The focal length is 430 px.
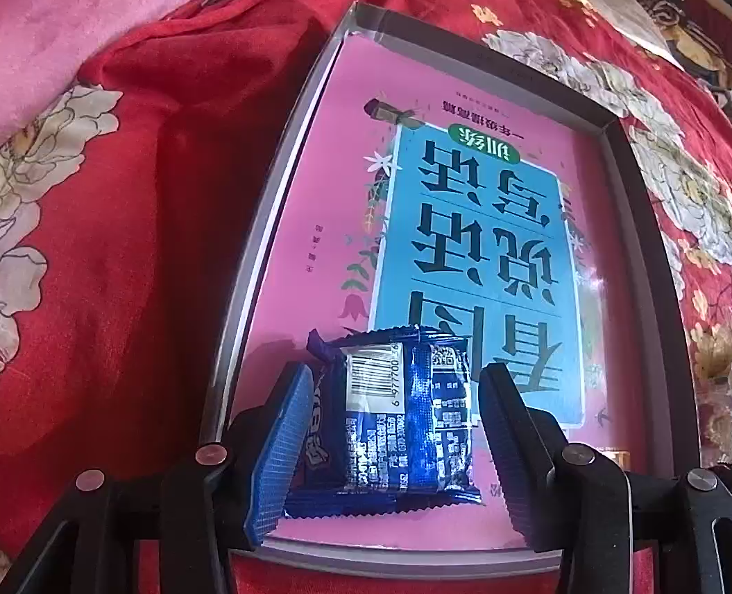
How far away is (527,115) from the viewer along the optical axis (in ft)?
0.89

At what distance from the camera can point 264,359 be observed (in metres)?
0.16

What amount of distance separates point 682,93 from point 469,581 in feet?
2.40

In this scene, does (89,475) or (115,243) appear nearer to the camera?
(89,475)

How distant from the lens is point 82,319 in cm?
14.5

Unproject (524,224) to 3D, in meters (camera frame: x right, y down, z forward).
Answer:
(0.089, -0.040, 0.227)

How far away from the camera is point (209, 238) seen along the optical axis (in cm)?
17.7

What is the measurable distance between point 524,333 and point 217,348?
14.1 cm

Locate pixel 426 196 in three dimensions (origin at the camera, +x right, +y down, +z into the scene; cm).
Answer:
(3.1, -5.1, 21.3)

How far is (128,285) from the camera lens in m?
0.16

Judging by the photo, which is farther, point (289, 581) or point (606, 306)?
point (606, 306)

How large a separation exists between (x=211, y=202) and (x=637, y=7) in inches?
47.93

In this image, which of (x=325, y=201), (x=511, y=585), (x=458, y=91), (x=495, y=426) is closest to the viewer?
(x=495, y=426)

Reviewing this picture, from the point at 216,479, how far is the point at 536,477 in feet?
0.20

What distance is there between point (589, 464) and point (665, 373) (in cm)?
17.6

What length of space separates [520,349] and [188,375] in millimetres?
145

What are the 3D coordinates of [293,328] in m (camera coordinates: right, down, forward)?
(-0.028, 0.012, 0.165)

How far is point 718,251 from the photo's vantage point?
0.934ft

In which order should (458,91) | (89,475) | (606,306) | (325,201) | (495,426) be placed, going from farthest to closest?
(458,91)
(606,306)
(325,201)
(495,426)
(89,475)

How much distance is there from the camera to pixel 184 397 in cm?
14.5

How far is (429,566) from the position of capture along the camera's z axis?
0.12 metres

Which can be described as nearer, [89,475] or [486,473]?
[89,475]

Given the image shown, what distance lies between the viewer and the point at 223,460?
0.08 metres
